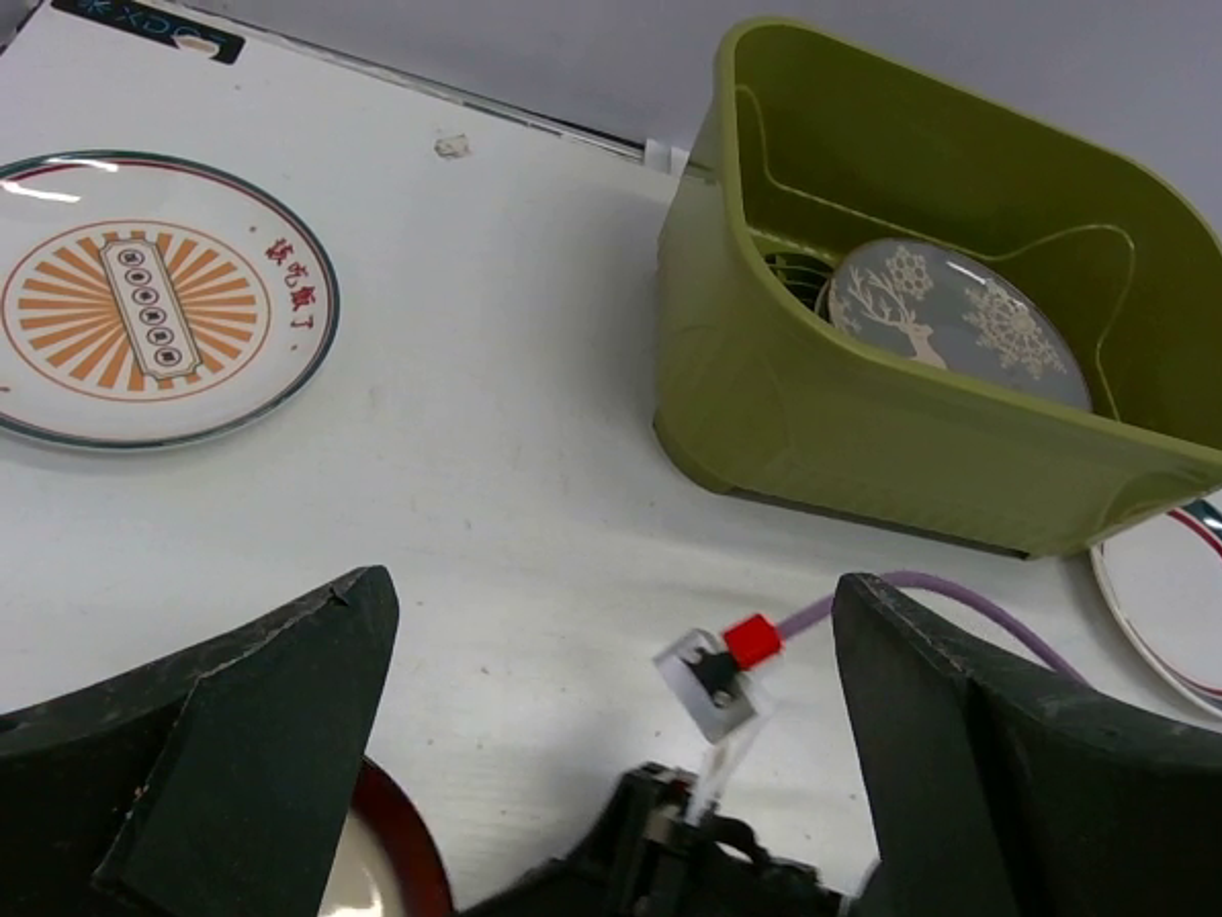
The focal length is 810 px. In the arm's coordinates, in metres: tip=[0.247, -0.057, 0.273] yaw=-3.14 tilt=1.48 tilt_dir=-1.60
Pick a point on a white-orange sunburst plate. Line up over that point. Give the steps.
White-orange sunburst plate: at (170, 306)
Where the gripper would land: (417, 834)
Error right in the image: about -0.175 m
Error up in the image: about 0.260 m
Image right, in the arm's axes = (cos(yaw), sin(yaw)) = (cos(-3.14), sin(-3.14)) = (-1.000, -0.002)
Image up, in the arm's axes = (-sin(yaw), cos(yaw)) = (0.002, -1.000)
Move = error right * image right + error up * image up = -0.175 * (-1.000, -0.002) + 0.260 * (0.002, -1.000) = (0.176, -0.260) m
New position = tip + move = (0.247, -0.057) + (0.176, -0.260) = (0.423, -0.317) m
Distance to move = sqrt(0.176^2 + (-0.260)^2) = 0.314 m
Lined up before moving (within 0.02 m)? 0.314 >= 0.02, so no
